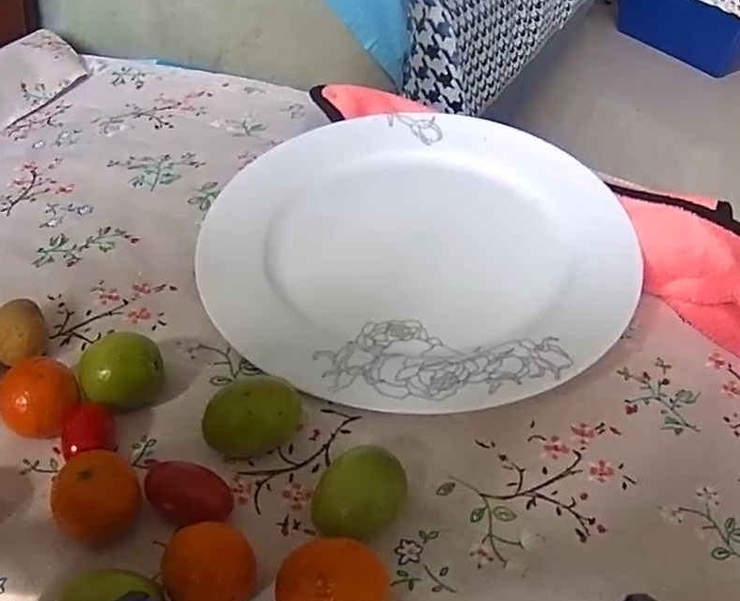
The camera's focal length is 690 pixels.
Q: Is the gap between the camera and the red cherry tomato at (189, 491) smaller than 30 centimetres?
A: yes
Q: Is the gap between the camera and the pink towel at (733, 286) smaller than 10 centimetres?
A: no
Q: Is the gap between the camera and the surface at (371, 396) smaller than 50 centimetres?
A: yes
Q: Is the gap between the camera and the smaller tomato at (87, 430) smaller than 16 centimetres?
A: no
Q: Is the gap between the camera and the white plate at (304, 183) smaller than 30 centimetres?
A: no
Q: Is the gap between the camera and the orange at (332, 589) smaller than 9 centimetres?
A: no
